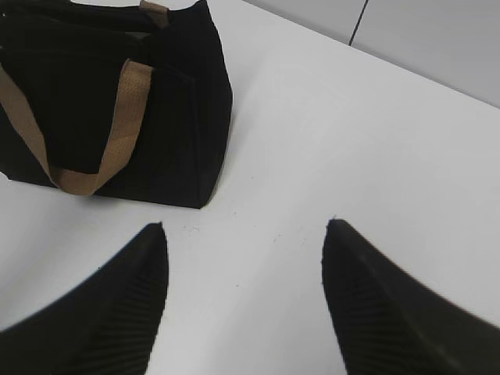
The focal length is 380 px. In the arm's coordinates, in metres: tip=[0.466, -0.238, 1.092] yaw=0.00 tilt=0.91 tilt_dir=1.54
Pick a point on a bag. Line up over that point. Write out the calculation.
Bag: at (180, 102)
Going straight down, the gripper lands at: (232, 338)
Offset right in the picture ~ -0.050 m
Offset up in the picture ~ 0.185 m
Picture right, in the arm's axes = (cos(yaw), sin(yaw)) = (cos(0.00), sin(0.00)) = (1.000, 0.000)
Picture up, in the arm's axes = (-sin(yaw), cos(yaw)) = (0.000, 1.000)
Move = offset right * picture right + offset up * picture up = -0.050 * (1.000, 0.000) + 0.185 * (0.000, 1.000) = (-0.050, 0.185) m
Target = tip + move = (0.466, -0.238) + (-0.050, 0.185) = (0.416, -0.053) m
Length of the move = sqrt((-0.050)**2 + 0.185**2) = 0.192 m
Lined up to begin with (within 0.02 m)? 0.192 >= 0.02, so no
